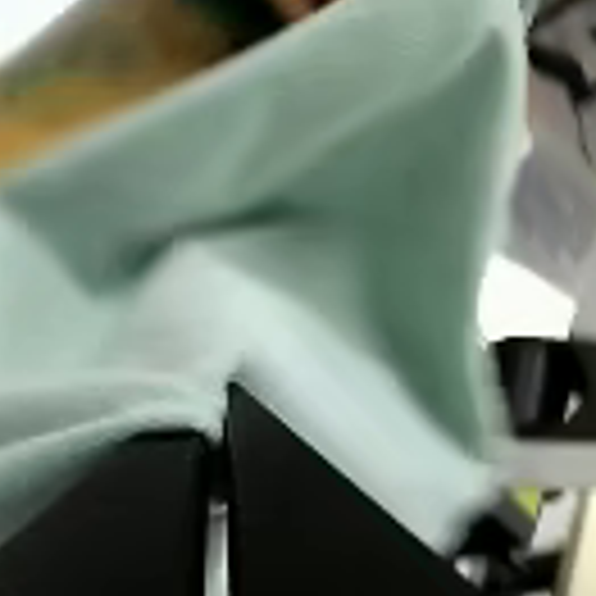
With point (x=525, y=543) set to zero depth, point (x=502, y=307) sits at 20 cm.
With point (x=61, y=65) set to zero depth, point (x=561, y=257) sits at 32 cm.
With point (x=34, y=93) set to zero depth, point (x=543, y=316) sits at 29 cm.
The direct distance between point (x=543, y=316) and point (x=561, y=257) works out to 9 cm.
In this image, the depth of point (x=97, y=65) is roughly 79 cm.
